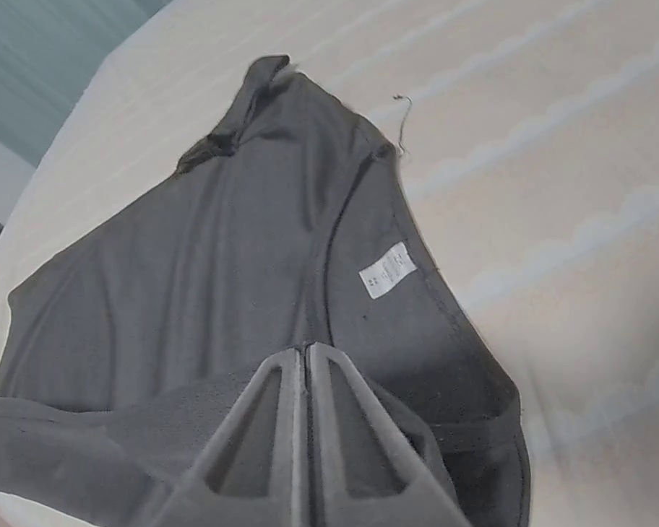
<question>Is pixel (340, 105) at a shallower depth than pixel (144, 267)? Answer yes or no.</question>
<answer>Yes</answer>
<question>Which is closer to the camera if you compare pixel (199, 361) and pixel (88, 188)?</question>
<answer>Pixel (199, 361)</answer>
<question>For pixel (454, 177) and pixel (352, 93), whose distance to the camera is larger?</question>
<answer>Pixel (352, 93)</answer>
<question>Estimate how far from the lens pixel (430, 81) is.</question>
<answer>Approx. 0.26 m</answer>
